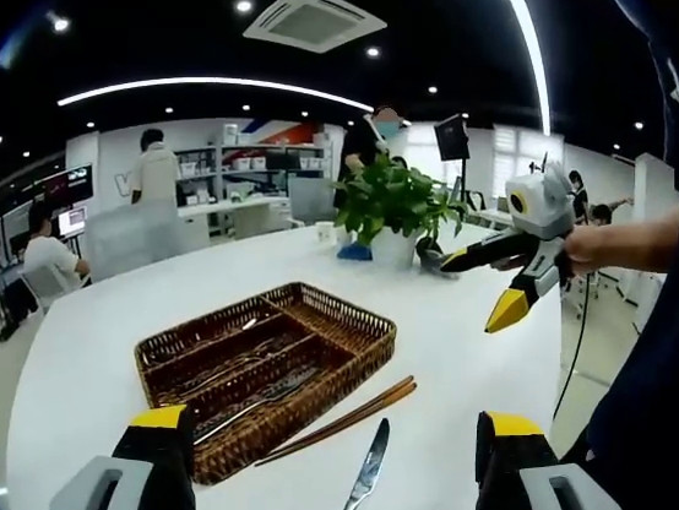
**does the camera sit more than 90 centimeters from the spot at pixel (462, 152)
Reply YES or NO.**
YES

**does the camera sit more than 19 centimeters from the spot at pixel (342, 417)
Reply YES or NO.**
YES

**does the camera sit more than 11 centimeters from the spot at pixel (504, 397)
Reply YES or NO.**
YES

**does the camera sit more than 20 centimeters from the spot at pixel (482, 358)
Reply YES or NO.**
YES

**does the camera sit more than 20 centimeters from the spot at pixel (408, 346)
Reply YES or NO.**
YES

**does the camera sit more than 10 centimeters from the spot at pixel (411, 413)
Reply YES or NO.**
YES

